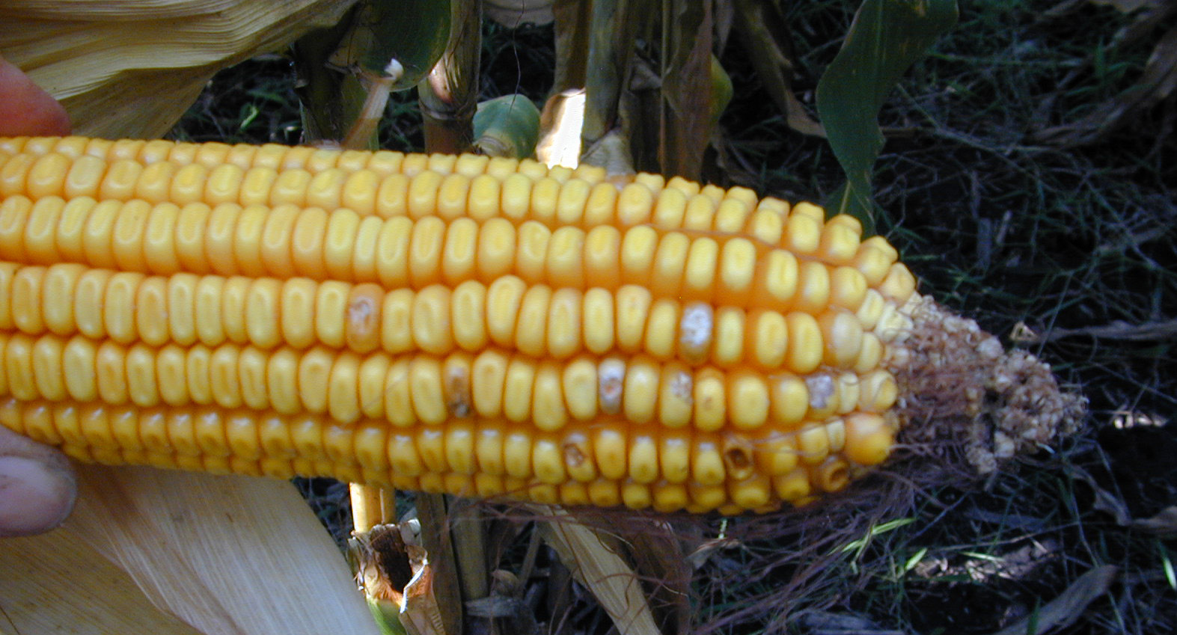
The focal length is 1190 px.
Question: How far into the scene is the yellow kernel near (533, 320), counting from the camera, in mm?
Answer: Around 155 mm

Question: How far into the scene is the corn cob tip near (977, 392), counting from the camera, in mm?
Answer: Around 157 mm

